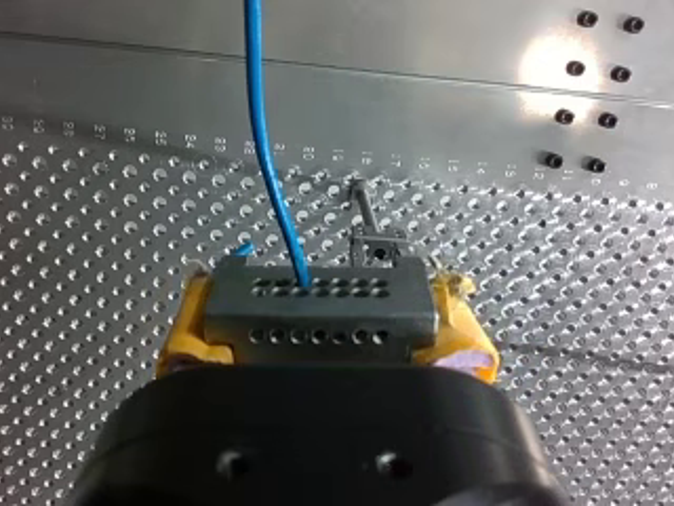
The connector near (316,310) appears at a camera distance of 12 cm.
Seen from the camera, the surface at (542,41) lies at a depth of 41 cm.
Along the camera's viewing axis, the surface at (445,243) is 46 cm out.
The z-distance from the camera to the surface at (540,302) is 48 cm.
